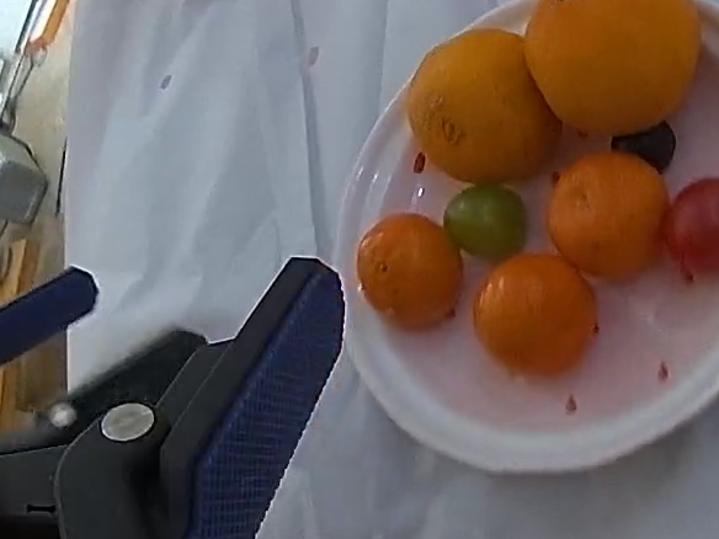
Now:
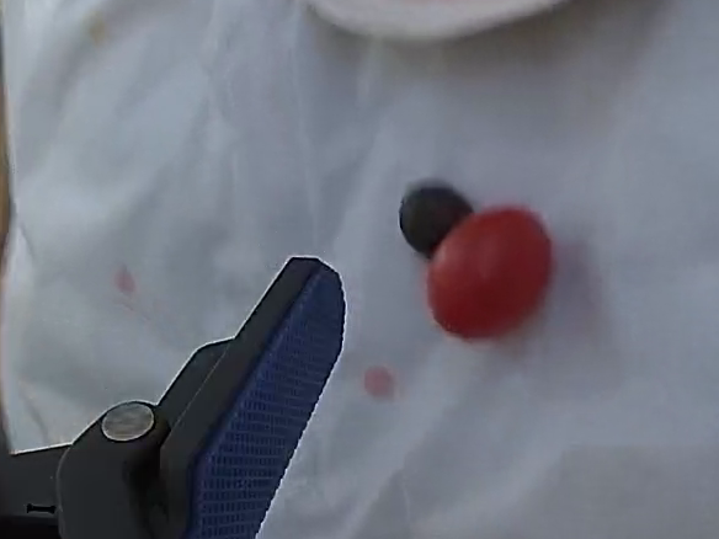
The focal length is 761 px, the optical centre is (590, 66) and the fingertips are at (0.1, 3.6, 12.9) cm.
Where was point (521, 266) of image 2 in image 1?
out of view
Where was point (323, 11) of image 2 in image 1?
[388, 413]
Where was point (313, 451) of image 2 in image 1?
out of view
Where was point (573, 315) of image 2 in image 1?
out of view
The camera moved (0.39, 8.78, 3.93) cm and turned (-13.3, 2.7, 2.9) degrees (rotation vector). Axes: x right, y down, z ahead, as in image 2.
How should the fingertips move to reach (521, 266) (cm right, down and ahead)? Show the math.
Match in image 1: out of view, so can't triangulate
Depth ≈ 19.0 cm
Right of the camera = (x − centre x) × depth ÷ focal length = (521 − 590) × 19.0 ÷ 761 = -1.7 cm
Down from the camera = (y − centre y) × depth ÷ focal length = (266 − 66) × 19.0 ÷ 761 = 5.0 cm
Offset = (right, down, depth) − fingertips = (-1.7, 5.0, 19.0) − (0.1, 3.6, 12.9) = (-1.8, 1.4, 6.1) cm
Would the fingertips close on that exact spot? no
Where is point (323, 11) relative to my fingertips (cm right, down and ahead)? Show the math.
Match in image 1: (388, 413)
Lens distortion: too large to triangulate
Depth ≈ 25.6 cm
Right of the camera ≈ -9.4 cm
Down from the camera ≈ -1.9 cm
Offset = (right, down, depth) − fingertips = (-9.4, -1.9, 25.6) − (0.1, 3.6, 12.9) = (-9.5, -5.5, 12.7) cm
Would the fingertips close on that exact spot? no
